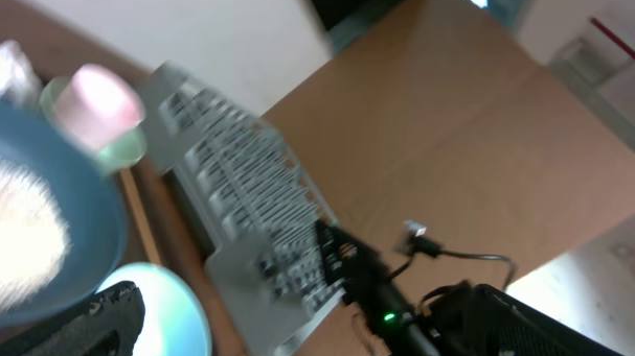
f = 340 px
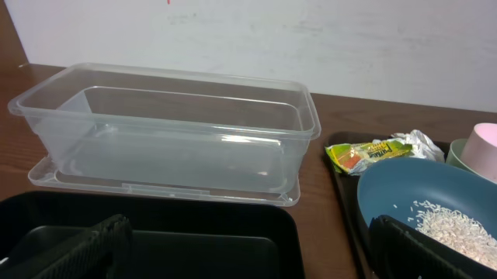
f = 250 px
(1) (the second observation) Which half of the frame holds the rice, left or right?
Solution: right
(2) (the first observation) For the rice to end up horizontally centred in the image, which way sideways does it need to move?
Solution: right
